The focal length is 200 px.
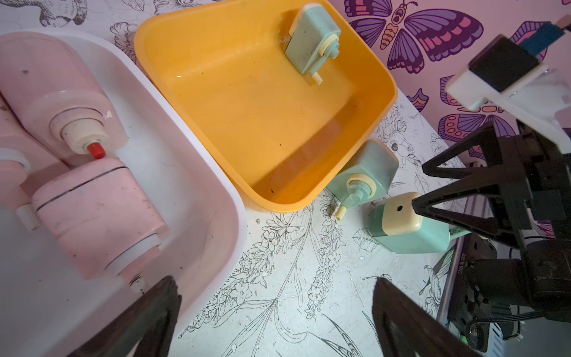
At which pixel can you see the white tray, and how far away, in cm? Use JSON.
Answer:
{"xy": [213, 182], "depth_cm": 18.7}

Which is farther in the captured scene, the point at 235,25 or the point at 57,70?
the point at 235,25

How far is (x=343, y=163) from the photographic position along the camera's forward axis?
237 millimetres

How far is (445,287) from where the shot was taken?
1.089ft

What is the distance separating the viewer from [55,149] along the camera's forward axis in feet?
0.547

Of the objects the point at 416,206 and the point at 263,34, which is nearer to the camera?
the point at 416,206

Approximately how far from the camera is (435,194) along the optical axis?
19.3 cm

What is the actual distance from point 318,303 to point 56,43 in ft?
1.105

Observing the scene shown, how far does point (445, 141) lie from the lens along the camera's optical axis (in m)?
0.532

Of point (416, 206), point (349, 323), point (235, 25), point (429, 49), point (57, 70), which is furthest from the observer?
point (429, 49)

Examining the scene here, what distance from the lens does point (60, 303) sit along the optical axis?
0.538 ft

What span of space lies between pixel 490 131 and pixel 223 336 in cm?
33.9

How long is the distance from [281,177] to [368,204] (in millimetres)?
158

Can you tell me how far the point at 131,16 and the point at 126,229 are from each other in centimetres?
29.2

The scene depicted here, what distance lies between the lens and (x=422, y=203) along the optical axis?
204mm

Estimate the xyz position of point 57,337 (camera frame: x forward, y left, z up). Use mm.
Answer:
(157, 172, -120)

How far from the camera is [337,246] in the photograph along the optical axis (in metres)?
0.281

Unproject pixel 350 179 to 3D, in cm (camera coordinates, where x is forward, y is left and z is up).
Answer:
(25.4, -9.4, -0.5)
